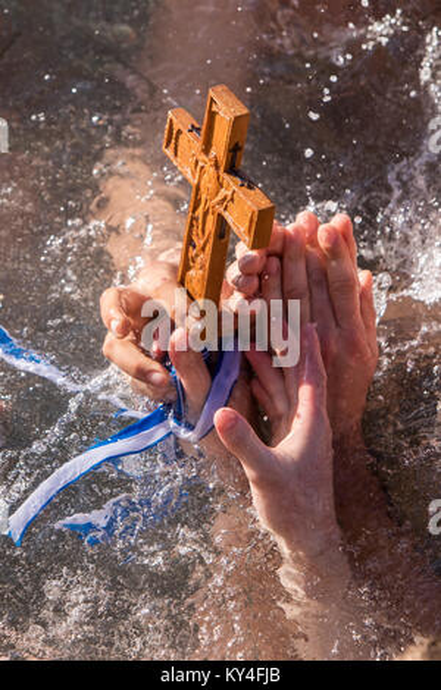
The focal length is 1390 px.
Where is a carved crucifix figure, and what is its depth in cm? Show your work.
Location: (215, 191)
Edge pixels: (213, 87), (218, 303)
Apparent span = sqrt((218 - 213)^2 + (303 - 87)^2) = 216 px
Real span ≈ 17.0 cm
Depth = focal length * real span / apparent span = 1390 * 17.0 / 216 = 109.4 cm
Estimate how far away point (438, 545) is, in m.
1.184
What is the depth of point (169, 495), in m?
1.241
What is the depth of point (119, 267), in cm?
149.0
